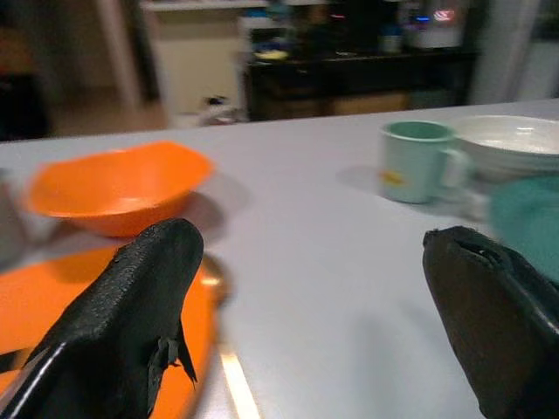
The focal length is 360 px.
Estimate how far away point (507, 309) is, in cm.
6.7
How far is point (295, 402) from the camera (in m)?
0.207
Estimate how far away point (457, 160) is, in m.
0.372
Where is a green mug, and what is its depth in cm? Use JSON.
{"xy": [424, 169], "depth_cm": 39.2}
